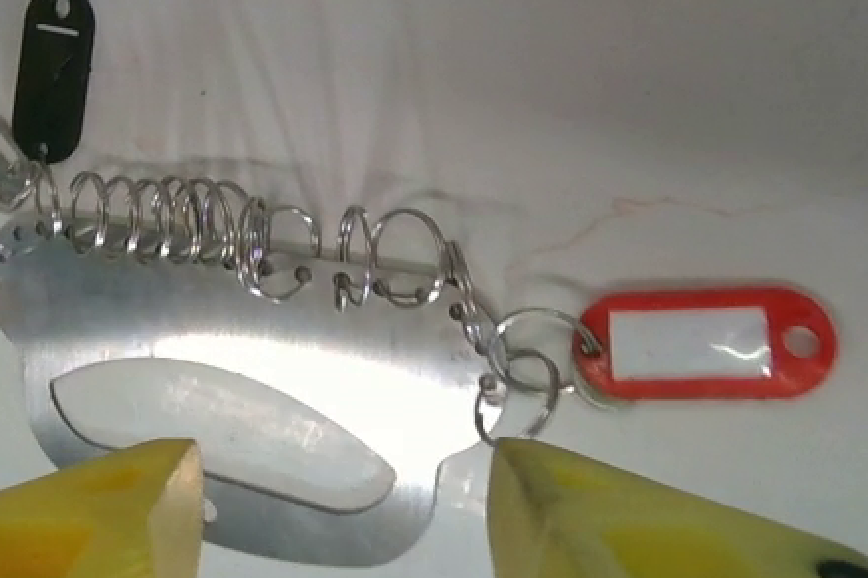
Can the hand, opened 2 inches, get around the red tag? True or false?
true

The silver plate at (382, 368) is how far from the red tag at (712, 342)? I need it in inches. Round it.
Estimated: 3 inches.

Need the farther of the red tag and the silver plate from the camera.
the silver plate

